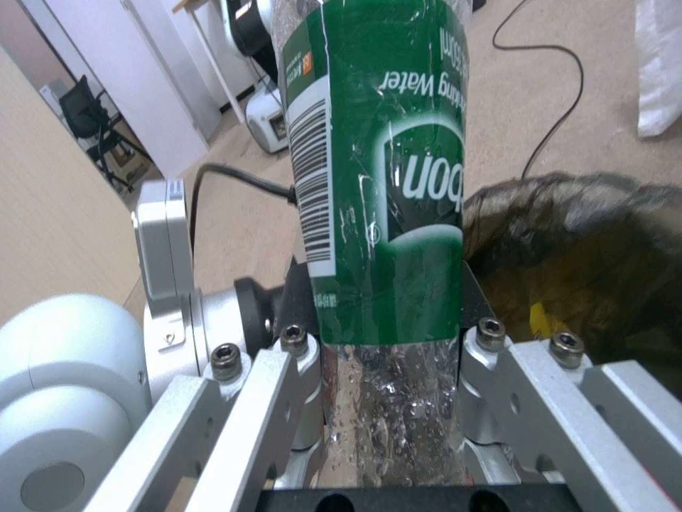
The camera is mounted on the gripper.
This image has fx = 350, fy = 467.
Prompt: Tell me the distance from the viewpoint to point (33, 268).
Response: 1.34 m, roughly.

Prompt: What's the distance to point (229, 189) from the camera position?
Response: Close to 1.93 m.

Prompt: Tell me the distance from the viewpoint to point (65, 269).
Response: Its depth is about 1.45 m.

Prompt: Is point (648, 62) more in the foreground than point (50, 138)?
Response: Yes.

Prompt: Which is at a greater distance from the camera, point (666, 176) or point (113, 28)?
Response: Point (113, 28).

